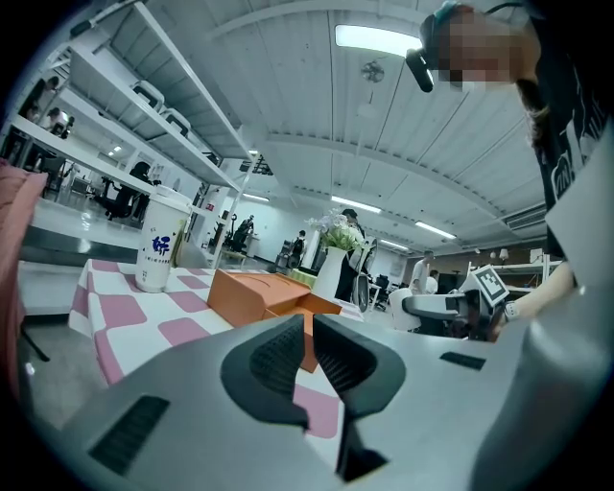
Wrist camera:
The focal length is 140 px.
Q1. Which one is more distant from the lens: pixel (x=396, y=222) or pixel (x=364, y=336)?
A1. pixel (x=396, y=222)

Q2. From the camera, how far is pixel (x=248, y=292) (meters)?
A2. 0.23 metres

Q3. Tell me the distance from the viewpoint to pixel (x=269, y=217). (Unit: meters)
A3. 4.78 metres

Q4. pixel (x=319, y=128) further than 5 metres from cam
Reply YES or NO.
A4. NO

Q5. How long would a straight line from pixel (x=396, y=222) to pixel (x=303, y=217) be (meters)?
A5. 2.90 metres

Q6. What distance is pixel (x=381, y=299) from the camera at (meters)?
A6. 4.82 metres

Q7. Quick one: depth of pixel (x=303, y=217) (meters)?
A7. 4.64 metres

